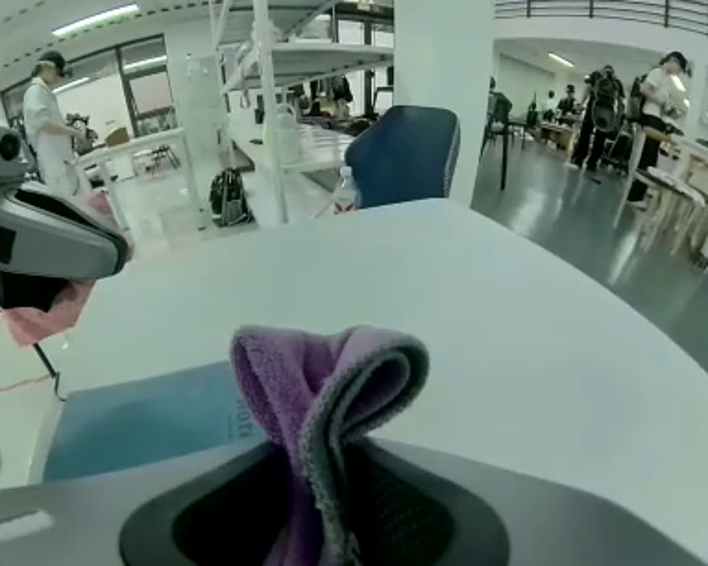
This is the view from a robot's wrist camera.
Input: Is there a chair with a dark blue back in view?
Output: Yes, there is.
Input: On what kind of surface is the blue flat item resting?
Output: A white tabletop.
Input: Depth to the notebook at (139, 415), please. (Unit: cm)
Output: 15.3 centimeters.
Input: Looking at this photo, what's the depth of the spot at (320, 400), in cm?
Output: 8.7 centimeters.
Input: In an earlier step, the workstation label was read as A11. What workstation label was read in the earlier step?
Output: The workstation label was read as A11.
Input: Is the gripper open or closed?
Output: The gripper is closed on an object.
